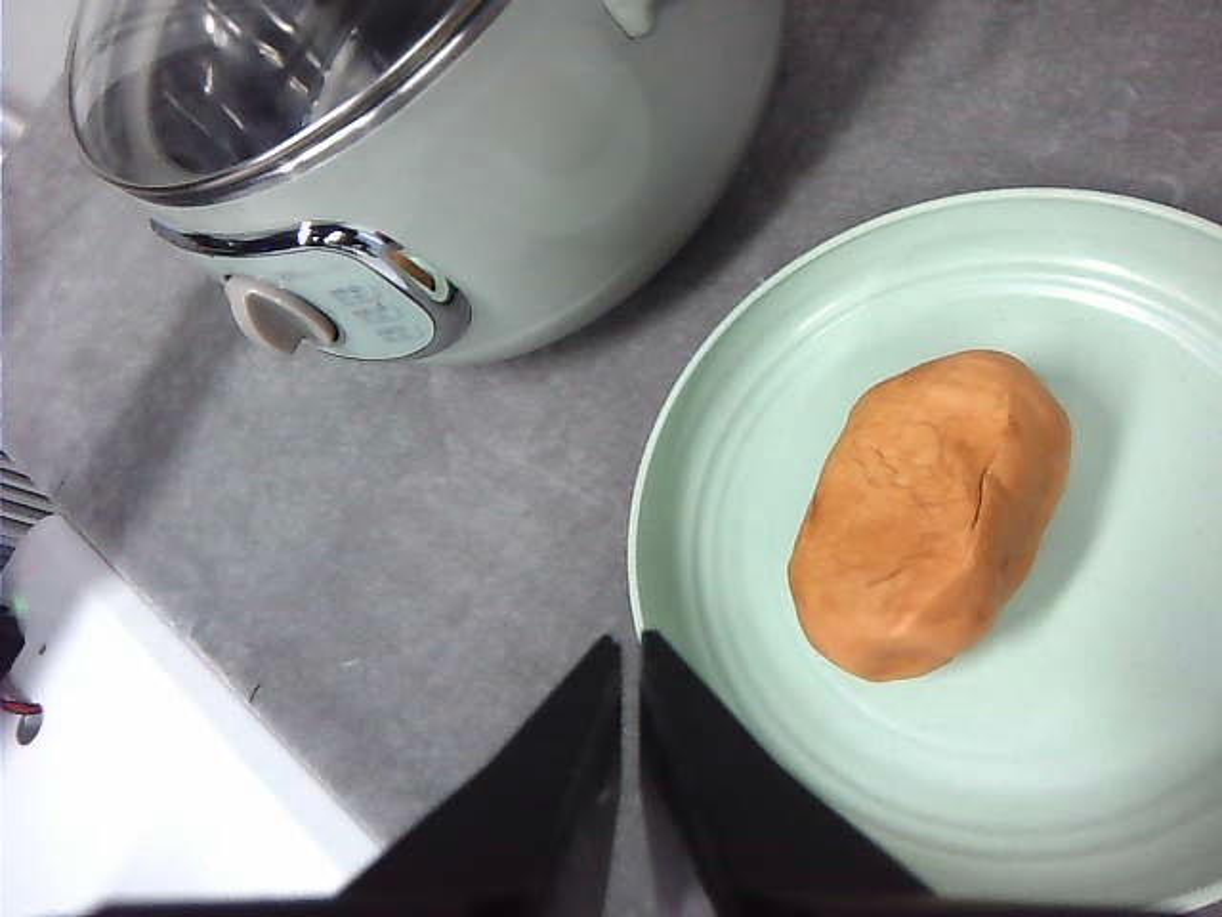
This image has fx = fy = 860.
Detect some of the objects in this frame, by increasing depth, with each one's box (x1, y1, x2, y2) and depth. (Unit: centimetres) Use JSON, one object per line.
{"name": "orange clay lump", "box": [789, 350, 1071, 680], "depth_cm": 20.6}
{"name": "light green plate", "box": [628, 189, 1222, 907], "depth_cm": 22.0}

